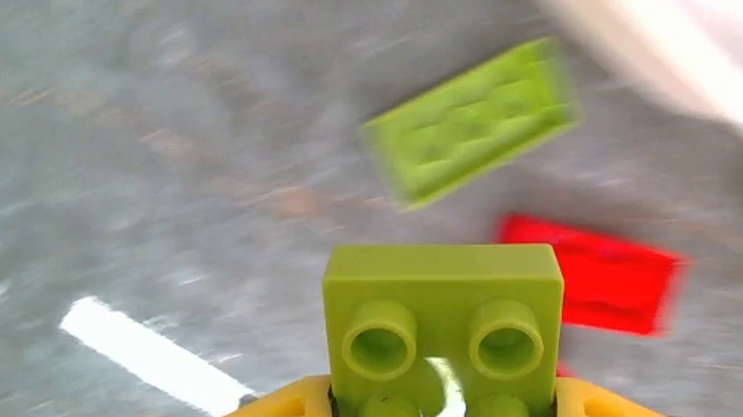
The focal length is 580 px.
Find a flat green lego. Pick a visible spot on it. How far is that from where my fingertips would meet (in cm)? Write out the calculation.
Where the fingertips would meet: at (443, 413), depth ≈ 9.4 cm
Flat green lego: at (472, 123), depth ≈ 19.1 cm
Forward = object depth - fingertip depth = 19.1 - 9.4 = 9.7 cm
Right of the fingertips ≈ 1.1 cm
Down from the fingertips ≈ -6.0 cm
Straight-line distance = √(forward² + right² + down²) = √(9.7² + 1.1² + (-6.0)²) = 11.5 cm
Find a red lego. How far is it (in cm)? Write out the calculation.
Location: (599, 274)
Opposite edges: (573, 325), (596, 231)
Apparent span = √((596 - 573)² + (325 - 231)²) = 97 px
True span ≈ 3.4 cm
Distance = focal length · true span / apparent span = 580 · 3.4 / 97 = 20.3 cm
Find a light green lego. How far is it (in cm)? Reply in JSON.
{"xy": [444, 347], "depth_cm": 7.7}
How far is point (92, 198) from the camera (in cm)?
17.5
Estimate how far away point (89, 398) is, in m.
0.18
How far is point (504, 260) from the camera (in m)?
0.08
